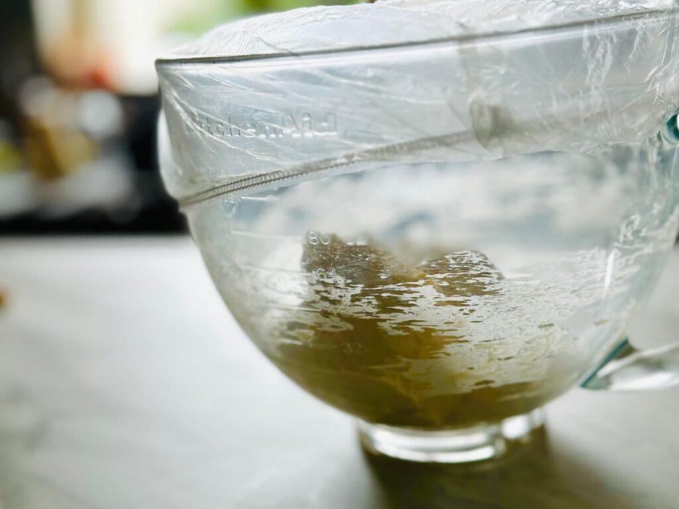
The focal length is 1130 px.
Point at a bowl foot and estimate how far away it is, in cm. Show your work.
Location: (451, 440)
Opposite edges: (363, 447), (542, 423)
Apparent size = sqrt((542 - 363)^2 + (447 - 423)^2) = 181 px
Physical size: about 8.9 cm
Depth = focal length * physical size / apparent size = 1130 * 8.9 / 181 = 55.6 cm
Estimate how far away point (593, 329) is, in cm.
51.2
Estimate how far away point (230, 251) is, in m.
0.531
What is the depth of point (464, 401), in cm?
51.5
